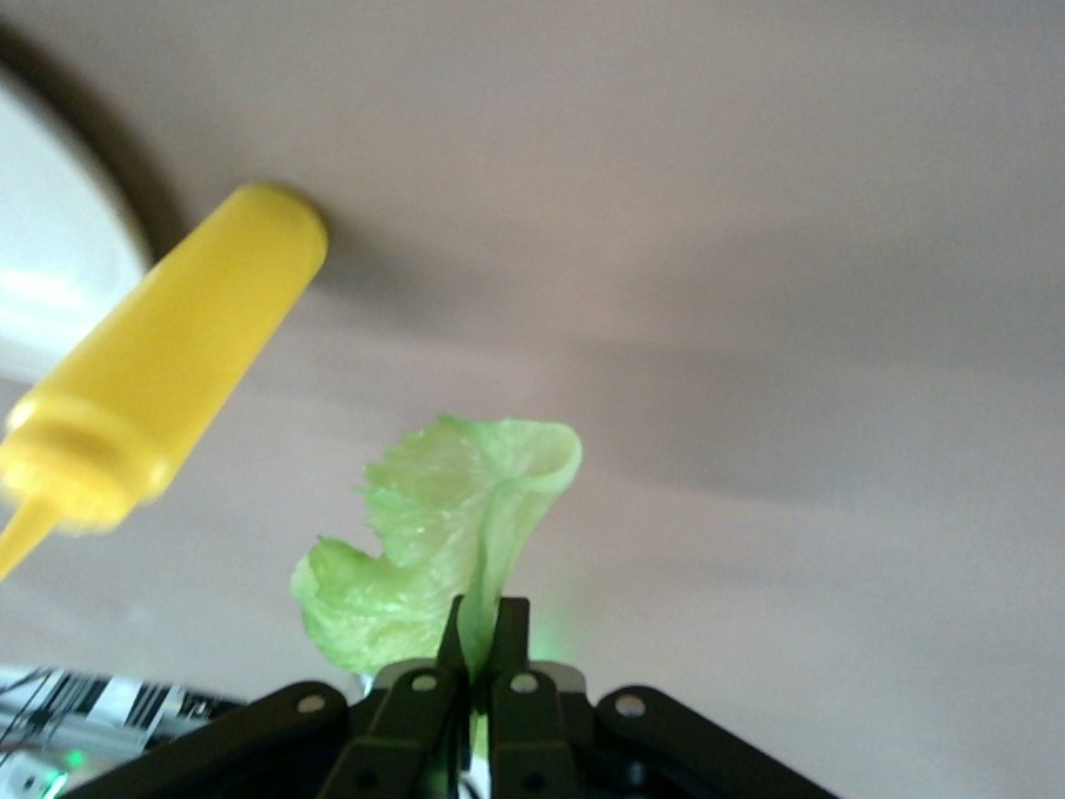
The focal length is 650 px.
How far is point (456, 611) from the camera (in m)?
0.146
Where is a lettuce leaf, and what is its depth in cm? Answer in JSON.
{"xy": [460, 491], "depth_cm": 14.9}
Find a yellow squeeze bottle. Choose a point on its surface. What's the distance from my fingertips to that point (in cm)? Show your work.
Where the fingertips would meet: at (494, 636), depth ≈ 16.4 cm
Yellow squeeze bottle: at (105, 431), depth ≈ 18.5 cm
Ahead = object depth − fingertip depth = 18.5 − 16.4 = 2.1 cm
Right of the fingertips ≈ -11.4 cm
Down from the fingertips ≈ -5.1 cm
Distance = √(ahead² + right² + down²) = √(2.1² + (-11.4)² + (-5.1)²) = 12.7 cm
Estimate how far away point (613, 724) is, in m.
0.106
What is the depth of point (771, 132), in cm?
22.5
